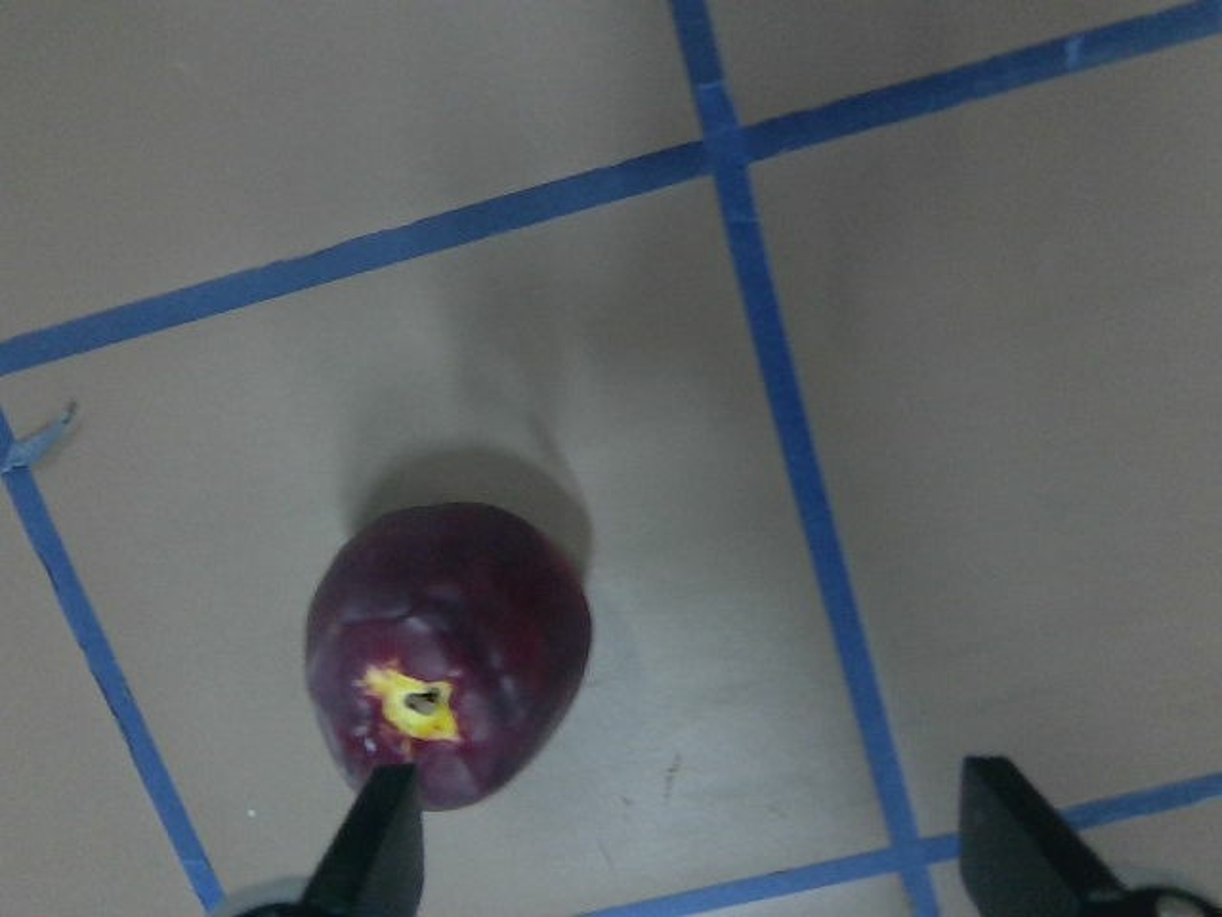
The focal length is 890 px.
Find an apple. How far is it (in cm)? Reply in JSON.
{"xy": [447, 629], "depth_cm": 20.8}
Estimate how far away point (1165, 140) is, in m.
0.243
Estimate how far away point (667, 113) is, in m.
0.243
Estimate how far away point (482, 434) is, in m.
0.266
